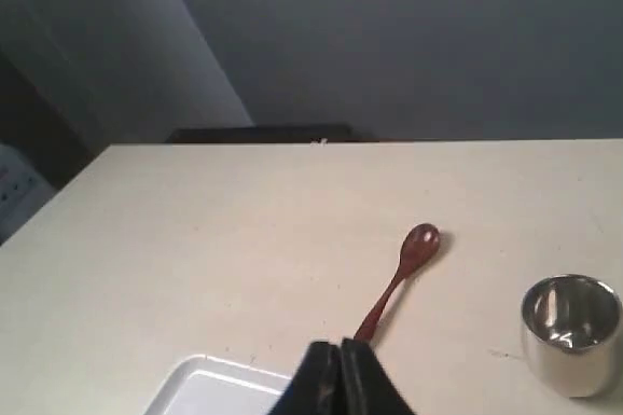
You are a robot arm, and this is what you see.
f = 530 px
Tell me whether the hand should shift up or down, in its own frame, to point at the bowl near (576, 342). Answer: Down.
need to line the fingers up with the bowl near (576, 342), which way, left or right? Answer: Right.
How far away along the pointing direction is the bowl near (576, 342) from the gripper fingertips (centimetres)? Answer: Roughly 24 centimetres.
